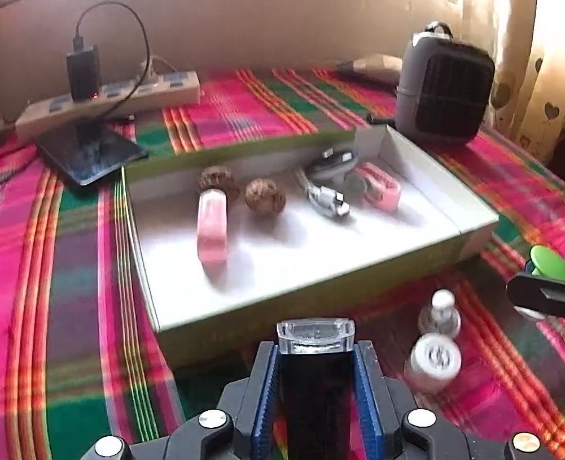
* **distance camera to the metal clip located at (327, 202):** 25 cm
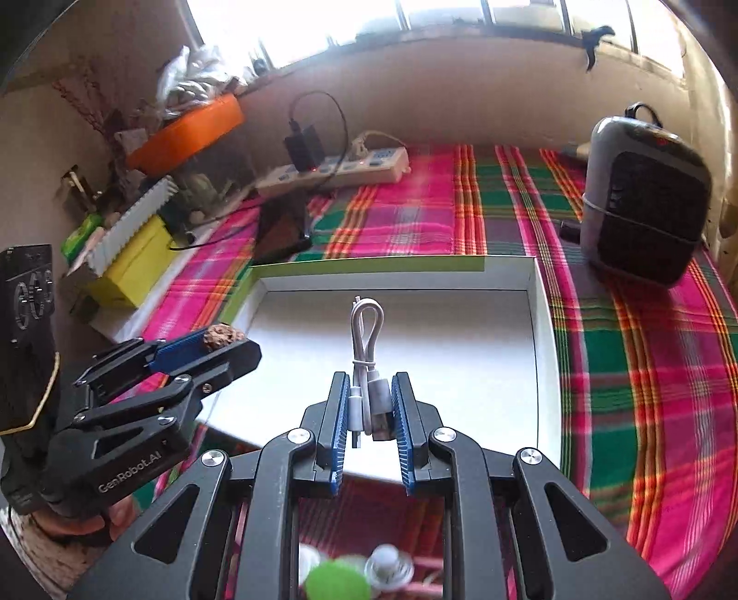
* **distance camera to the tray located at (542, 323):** 15 cm
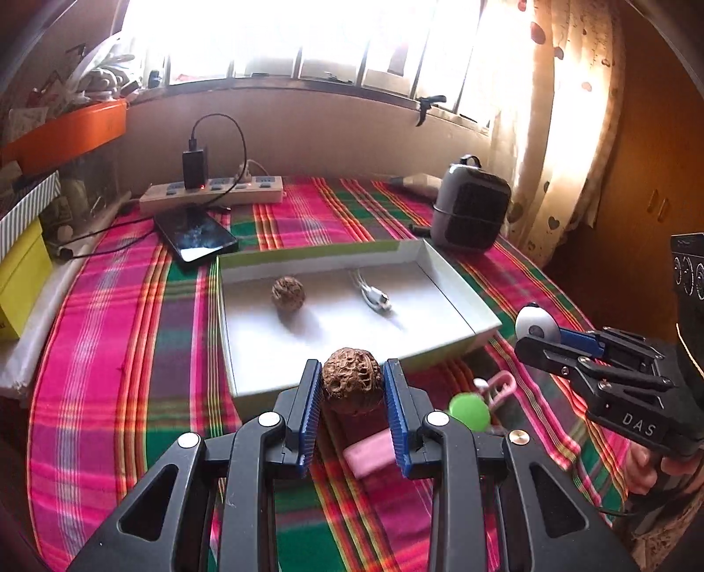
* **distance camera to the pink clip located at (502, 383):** 21 cm
